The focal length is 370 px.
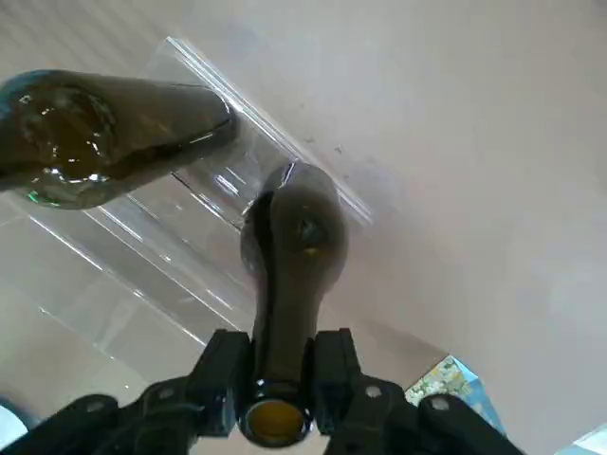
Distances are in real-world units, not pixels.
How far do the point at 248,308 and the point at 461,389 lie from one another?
0.940 ft

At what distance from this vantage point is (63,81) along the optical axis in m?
0.176

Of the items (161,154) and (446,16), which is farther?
(446,16)

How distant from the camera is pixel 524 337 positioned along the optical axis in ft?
1.596

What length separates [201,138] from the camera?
29.6cm

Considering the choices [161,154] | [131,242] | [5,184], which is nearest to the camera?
[5,184]

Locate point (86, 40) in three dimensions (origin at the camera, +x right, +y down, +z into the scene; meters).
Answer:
(-0.234, -0.204, 0.388)

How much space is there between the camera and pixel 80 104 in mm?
174

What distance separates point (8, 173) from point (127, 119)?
0.222ft

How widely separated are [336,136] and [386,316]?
24.0 centimetres

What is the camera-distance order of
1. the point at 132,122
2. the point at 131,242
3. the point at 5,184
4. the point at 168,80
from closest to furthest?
the point at 5,184 → the point at 132,122 → the point at 168,80 → the point at 131,242

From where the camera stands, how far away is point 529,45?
14.77 inches

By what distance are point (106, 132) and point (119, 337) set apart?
414mm

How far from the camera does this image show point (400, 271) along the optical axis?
0.462 m

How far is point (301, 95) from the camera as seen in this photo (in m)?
0.399

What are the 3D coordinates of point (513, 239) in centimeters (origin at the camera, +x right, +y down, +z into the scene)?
(25.2, 1.0, 44.3)

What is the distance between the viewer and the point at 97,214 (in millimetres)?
451

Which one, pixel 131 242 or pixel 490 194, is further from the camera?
pixel 131 242

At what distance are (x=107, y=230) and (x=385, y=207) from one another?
13.57 inches

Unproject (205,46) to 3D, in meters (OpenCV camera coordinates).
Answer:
(-0.107, -0.196, 0.386)

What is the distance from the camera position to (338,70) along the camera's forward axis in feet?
1.278

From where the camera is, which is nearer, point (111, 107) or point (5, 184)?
point (5, 184)

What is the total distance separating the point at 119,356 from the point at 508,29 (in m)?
0.629
